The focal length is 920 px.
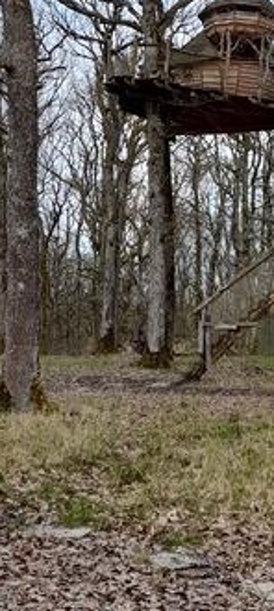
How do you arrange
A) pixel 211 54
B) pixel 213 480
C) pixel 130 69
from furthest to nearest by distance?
pixel 130 69 → pixel 211 54 → pixel 213 480

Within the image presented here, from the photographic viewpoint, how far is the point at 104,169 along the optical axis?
84.5 ft

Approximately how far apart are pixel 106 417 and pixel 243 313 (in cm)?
662

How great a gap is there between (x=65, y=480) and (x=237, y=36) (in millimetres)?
11020

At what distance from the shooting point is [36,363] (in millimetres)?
10752

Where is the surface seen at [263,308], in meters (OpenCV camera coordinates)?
(2.11, 0.04, 15.28)

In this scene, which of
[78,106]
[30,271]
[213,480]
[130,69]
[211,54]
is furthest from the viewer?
[78,106]

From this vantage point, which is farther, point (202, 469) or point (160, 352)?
point (160, 352)

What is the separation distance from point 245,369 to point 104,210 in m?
10.4

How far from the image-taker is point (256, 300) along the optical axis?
16.5 m

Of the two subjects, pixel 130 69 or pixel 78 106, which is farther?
pixel 78 106

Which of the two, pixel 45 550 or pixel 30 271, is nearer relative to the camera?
pixel 45 550

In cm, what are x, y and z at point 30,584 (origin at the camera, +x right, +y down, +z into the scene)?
(-59, 156, 551)

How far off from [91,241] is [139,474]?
80.7 feet

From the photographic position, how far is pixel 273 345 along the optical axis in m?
32.3

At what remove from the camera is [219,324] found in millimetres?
15448

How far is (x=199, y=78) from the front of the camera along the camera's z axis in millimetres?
16504

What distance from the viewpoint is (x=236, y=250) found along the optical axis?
3020 centimetres

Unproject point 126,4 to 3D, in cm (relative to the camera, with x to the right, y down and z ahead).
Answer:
(-18, -473, 1403)

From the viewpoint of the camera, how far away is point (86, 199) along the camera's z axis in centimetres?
3126

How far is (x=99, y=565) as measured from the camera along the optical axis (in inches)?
229

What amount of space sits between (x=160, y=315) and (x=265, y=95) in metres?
4.65

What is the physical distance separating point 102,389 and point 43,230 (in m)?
21.1
